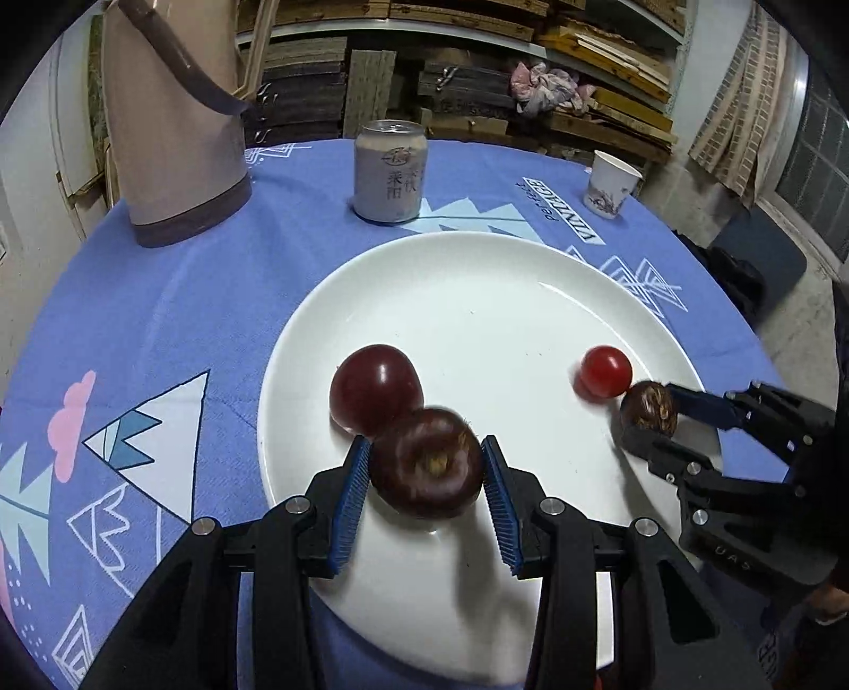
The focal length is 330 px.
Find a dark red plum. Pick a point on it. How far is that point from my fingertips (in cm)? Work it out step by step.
Where the fingertips would meet: at (425, 446), depth ≈ 13.1 cm
Dark red plum: at (374, 396), depth ≈ 12.5 cm
Forward = object depth - fingertip depth = 12.5 - 13.1 = -0.6 cm
Right of the fingertips ≈ -1.9 cm
Down from the fingertips ≈ -2.1 cm
Total distance = sqrt(forward^2 + right^2 + down^2) = sqrt((-0.6)^2 + (-1.9)^2 + (-2.1)^2) = 2.9 cm
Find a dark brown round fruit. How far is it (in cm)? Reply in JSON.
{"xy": [425, 473], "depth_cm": 10.4}
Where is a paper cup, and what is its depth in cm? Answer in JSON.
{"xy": [611, 186], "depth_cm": 33.7}
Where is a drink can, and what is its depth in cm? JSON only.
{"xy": [391, 178], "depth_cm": 24.0}
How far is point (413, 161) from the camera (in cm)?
23.3
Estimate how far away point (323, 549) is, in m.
0.063
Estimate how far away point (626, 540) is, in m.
0.062
